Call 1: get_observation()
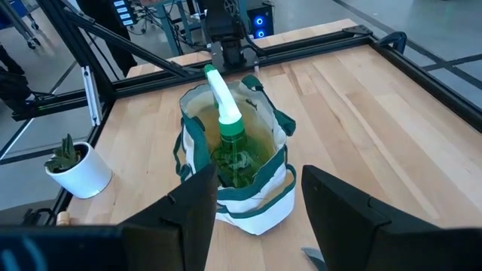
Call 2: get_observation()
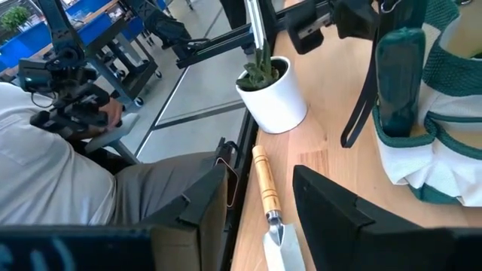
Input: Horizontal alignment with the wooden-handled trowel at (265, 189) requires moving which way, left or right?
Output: Right.
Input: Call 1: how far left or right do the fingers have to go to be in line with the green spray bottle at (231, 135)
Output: Left 22 millimetres.
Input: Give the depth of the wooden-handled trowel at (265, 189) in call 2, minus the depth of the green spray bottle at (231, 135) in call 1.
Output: -45 millimetres.
